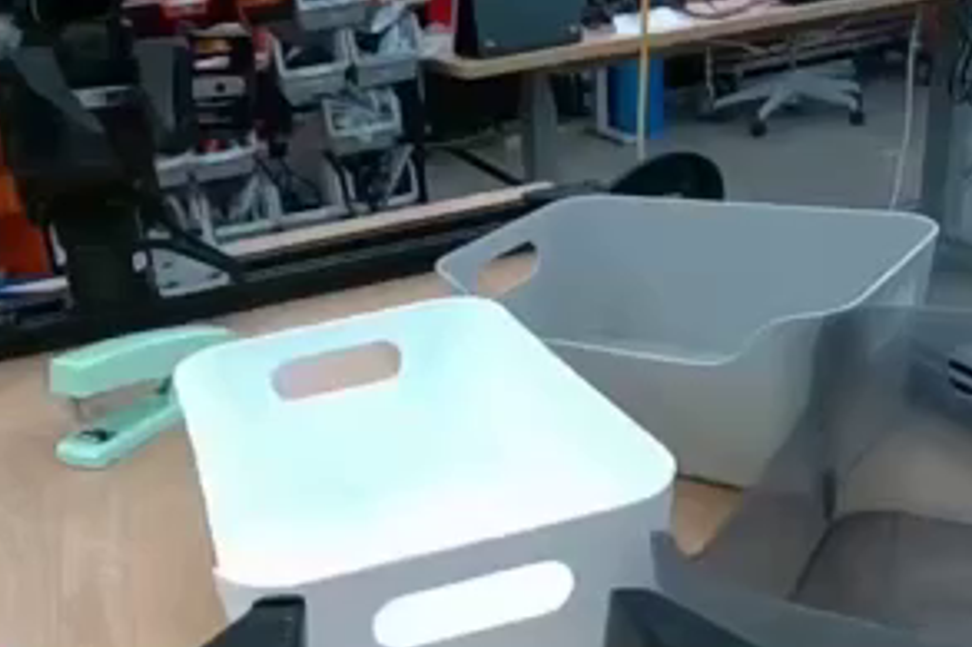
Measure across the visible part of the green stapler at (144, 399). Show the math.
Real size: about 5.3 cm
Edges: (134, 337), (151, 435)
Size in pixels = sqrt((151 - 134)^2 + (435 - 337)^2) = 99 px
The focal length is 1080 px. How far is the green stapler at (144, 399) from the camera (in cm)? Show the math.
Distance from the camera = focal length * real size / size in pixels = 1080 * 5.3 / 99 = 57.8 cm
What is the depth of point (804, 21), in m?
2.233
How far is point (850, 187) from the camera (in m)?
3.046
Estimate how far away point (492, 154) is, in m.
2.686
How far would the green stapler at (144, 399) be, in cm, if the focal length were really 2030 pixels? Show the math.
Distance from the camera = focal length * real size / size in pixels = 2030 * 5.3 / 99 = 108.7 cm
